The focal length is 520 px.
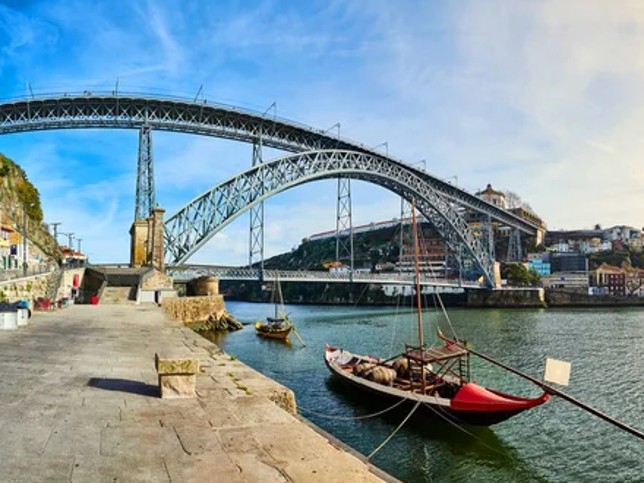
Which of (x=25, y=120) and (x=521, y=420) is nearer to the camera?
(x=521, y=420)

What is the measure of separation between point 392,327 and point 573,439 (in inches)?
1397

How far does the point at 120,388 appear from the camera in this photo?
8.37 m

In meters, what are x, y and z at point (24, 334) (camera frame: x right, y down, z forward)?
(-8.91, 2.78, 15.32)

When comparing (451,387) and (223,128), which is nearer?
(451,387)

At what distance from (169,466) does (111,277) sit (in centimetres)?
3708

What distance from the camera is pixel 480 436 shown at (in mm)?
14003

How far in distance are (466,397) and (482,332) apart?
3165 cm

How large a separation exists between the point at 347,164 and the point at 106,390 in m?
56.8

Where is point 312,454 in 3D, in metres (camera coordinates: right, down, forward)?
(-0.10, 2.25, 5.45)

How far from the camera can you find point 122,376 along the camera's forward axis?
9430 millimetres

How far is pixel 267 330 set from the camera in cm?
3808

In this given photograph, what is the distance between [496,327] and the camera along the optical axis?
49229 millimetres

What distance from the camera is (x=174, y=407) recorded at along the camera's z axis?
281 inches

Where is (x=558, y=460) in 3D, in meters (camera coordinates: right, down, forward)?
(5.78, 5.36, 12.70)

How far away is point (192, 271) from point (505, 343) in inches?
1234

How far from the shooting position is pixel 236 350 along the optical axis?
31830 millimetres

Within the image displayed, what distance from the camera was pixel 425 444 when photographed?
13476mm

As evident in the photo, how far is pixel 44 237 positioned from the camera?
208 feet

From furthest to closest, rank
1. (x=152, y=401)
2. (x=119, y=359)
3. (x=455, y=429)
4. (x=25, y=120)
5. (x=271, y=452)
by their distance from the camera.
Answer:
(x=25, y=120) > (x=455, y=429) > (x=119, y=359) > (x=152, y=401) > (x=271, y=452)

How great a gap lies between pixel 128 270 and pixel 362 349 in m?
20.2

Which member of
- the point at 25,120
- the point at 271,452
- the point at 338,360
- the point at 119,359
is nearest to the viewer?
the point at 271,452

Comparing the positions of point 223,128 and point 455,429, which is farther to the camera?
point 223,128
